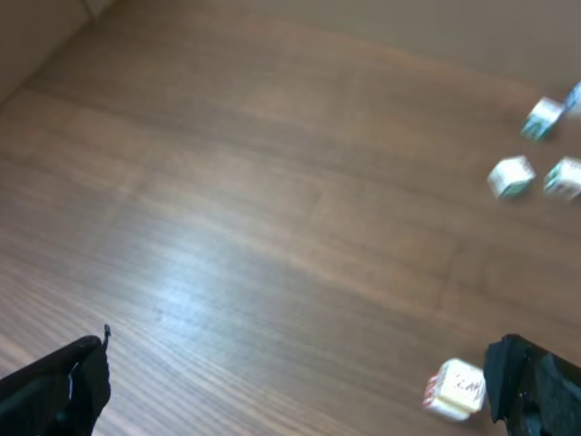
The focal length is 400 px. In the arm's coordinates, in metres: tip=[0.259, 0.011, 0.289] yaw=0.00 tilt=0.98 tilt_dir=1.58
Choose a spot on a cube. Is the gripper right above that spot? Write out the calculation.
Cube: at (512, 176)
Going straight down, the gripper lands at: (303, 422)
Gap right in the image ≈ 0.232 m
Gap up in the image ≈ 0.247 m
Image right, in the arm's axes = (cos(yaw), sin(yaw)) = (cos(0.00), sin(0.00)) = (1.000, 0.000)
Image up, in the arm's axes = (-sin(yaw), cos(yaw)) = (0.000, 1.000)
Move = gap right * image right + gap up * image up = 0.232 * (1.000, 0.000) + 0.247 * (0.000, 1.000) = (0.232, 0.247) m
New position = tip + move = (0.259, 0.011) + (0.232, 0.247) = (0.491, 0.258) m
Length of the move = sqrt(0.232^2 + 0.247^2) = 0.339 m
Lined up (within 0.02 m)? 0.339 >= 0.02, so no
